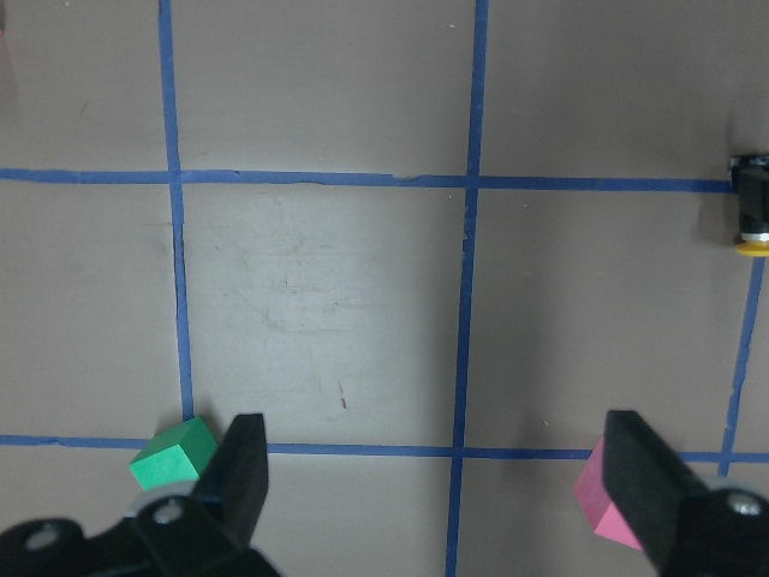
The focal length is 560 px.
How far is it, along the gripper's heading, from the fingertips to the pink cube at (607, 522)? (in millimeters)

258 mm

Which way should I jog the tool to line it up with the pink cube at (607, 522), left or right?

right

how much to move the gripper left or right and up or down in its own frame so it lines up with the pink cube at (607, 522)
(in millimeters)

right: 154 mm, down: 207 mm

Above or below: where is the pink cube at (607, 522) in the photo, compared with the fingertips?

below

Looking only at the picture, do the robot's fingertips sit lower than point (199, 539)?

no

